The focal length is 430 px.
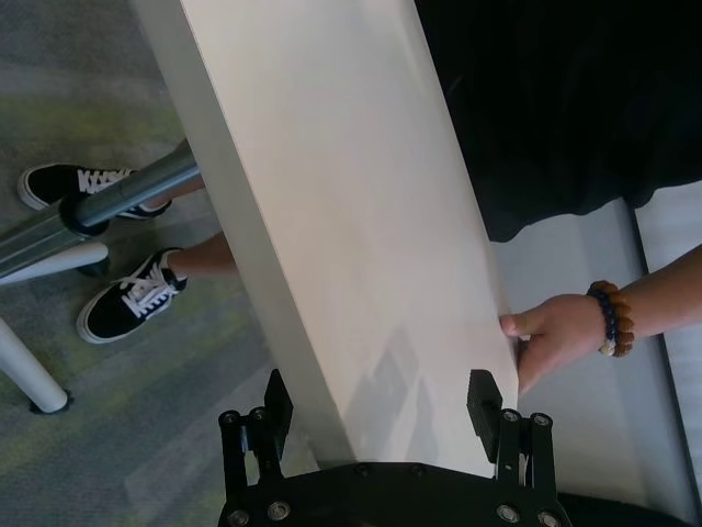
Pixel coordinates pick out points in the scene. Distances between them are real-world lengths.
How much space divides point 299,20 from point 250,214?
0.344ft

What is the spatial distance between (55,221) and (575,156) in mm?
560

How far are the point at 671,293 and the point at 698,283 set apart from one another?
23 mm

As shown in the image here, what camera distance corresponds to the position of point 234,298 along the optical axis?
1.21 metres

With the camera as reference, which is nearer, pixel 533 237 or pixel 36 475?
pixel 36 475

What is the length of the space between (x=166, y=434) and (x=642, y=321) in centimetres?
91.8

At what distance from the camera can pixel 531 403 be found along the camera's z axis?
1.43 m

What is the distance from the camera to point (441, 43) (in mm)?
480

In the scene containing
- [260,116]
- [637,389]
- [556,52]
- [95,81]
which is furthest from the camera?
[637,389]

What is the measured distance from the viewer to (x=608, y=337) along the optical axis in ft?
1.40

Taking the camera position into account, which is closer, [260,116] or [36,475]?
[260,116]

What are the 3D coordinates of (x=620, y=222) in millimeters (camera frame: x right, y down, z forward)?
(730, -118, 1163)

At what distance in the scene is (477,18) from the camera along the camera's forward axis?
0.46 metres

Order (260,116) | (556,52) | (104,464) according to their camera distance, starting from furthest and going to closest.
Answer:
(104,464) → (556,52) → (260,116)

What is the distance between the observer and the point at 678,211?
1.08 metres

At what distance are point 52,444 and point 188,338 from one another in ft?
1.15

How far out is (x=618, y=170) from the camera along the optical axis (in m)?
0.47

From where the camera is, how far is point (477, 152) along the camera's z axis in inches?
19.68

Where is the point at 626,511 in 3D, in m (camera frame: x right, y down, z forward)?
(0.859, 0.763, 1.334)

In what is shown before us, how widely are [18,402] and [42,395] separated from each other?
0.151 ft

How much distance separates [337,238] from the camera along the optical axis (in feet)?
0.53

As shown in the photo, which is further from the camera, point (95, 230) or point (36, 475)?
point (36, 475)

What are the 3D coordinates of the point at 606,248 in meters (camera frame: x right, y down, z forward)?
(0.711, -0.048, 1.197)
